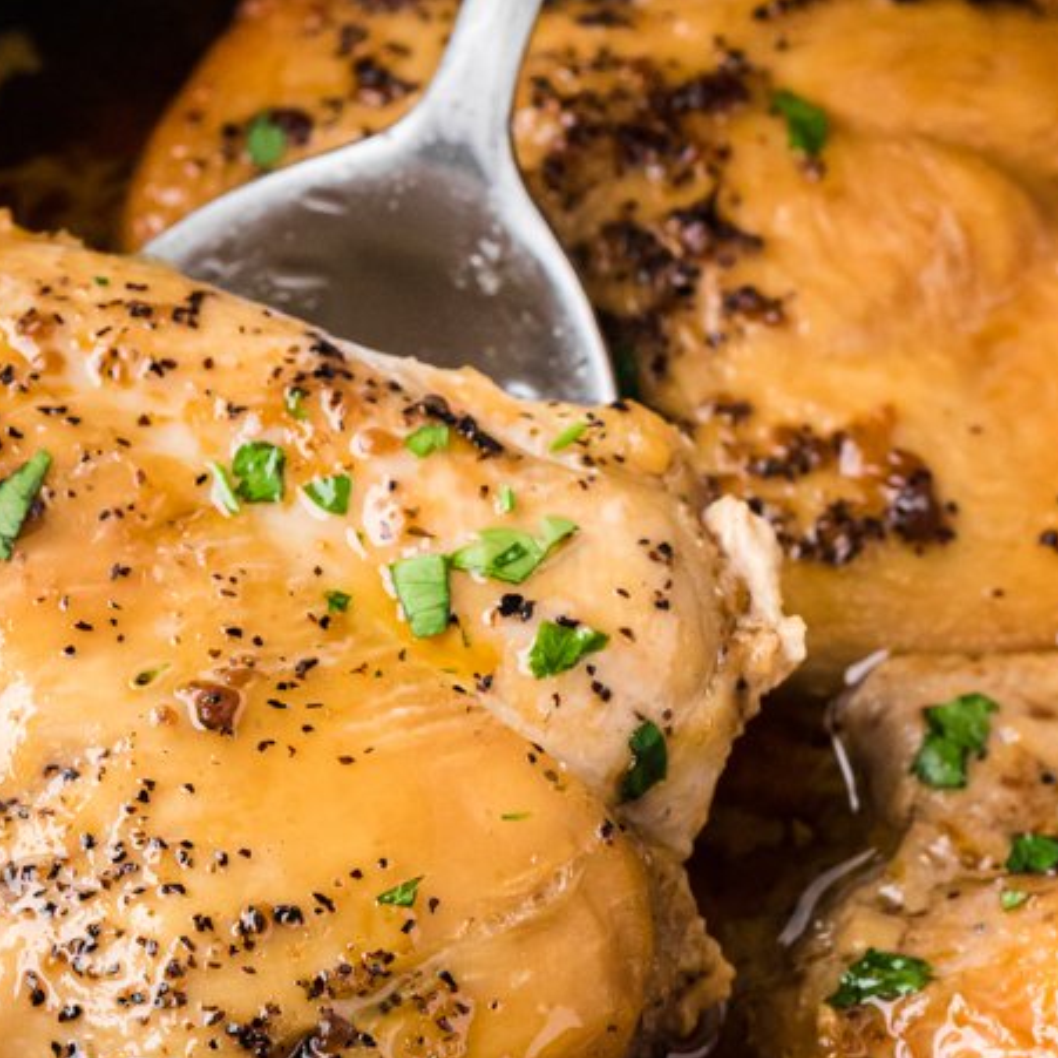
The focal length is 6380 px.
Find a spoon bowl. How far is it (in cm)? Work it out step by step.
Position in the image: (409, 256)
Opposite edges: (191, 209), (604, 331)
Apparent span = sqrt((604 - 191)**2 + (331 - 209)**2) = 431 px
Physical span ~ 3.6 cm
Depth = focal length * physical span / apparent span = 6380 * 3.6 / 431 = 53.3 cm
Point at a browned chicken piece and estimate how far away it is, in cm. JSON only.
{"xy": [144, 683], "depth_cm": 47.7}
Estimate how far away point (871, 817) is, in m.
0.507
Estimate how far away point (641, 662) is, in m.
0.476
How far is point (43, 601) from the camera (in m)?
0.483
